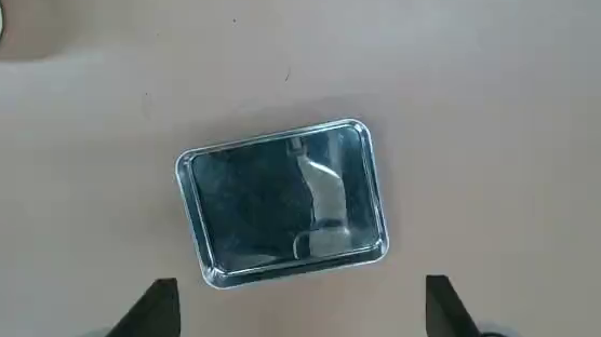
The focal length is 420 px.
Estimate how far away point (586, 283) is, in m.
0.604
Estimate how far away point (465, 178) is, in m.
0.580
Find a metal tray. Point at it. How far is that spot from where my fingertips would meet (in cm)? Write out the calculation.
Where the fingertips would meet: at (306, 279), depth ≈ 15.6 cm
Metal tray: at (282, 203), depth ≈ 58.3 cm
Ahead = object depth − fingertip depth = 58.3 − 15.6 = 42.7 cm
Right of the fingertips ≈ -5.6 cm
Down from the fingertips ≈ 4.4 cm
Total distance = √(ahead² + right² + down²) = √(42.7² + (-5.6)² + 4.4²) = 43.3 cm
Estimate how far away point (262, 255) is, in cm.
59.5
